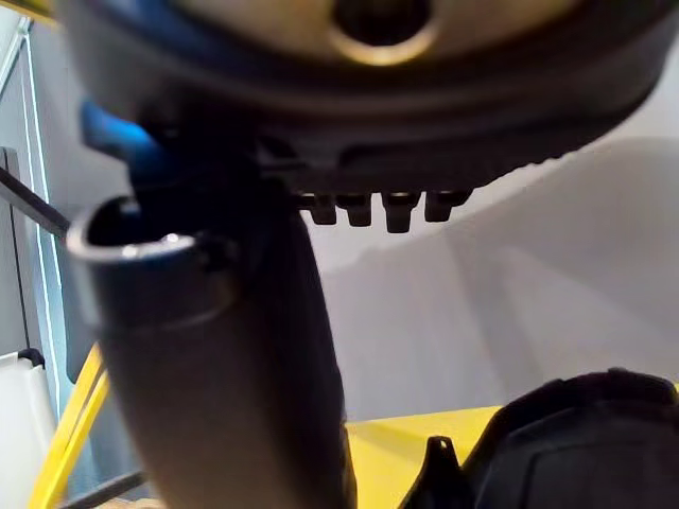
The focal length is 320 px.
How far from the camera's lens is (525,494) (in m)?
0.075

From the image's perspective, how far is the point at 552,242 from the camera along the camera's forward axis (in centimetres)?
17.5

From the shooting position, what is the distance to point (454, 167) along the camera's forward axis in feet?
0.175

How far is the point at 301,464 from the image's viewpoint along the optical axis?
2.24 inches

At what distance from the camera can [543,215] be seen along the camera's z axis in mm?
178

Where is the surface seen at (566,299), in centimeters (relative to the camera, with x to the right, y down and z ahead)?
(11.7, 2.1, 17.1)

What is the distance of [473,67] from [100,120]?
52 millimetres

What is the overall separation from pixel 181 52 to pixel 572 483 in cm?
11.0

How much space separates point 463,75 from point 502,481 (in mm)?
90

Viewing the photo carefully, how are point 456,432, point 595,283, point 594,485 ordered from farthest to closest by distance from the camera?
point 595,283 > point 456,432 > point 594,485

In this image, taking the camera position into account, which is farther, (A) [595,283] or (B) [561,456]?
(A) [595,283]

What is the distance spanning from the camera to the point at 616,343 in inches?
6.23

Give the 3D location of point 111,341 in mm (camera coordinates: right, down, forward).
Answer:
(-33, 11, 45)

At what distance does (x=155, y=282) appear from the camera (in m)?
0.042

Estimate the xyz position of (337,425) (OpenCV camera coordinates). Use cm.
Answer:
(-0.2, 3.4, 6.5)

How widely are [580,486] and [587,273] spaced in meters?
0.126

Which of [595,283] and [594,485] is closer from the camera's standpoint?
[594,485]

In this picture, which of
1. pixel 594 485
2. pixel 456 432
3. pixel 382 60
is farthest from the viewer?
pixel 456 432

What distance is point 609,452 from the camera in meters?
0.076

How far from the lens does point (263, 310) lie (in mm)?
49

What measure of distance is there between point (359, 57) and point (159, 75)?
0.083 ft

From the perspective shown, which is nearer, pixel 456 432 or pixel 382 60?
pixel 382 60
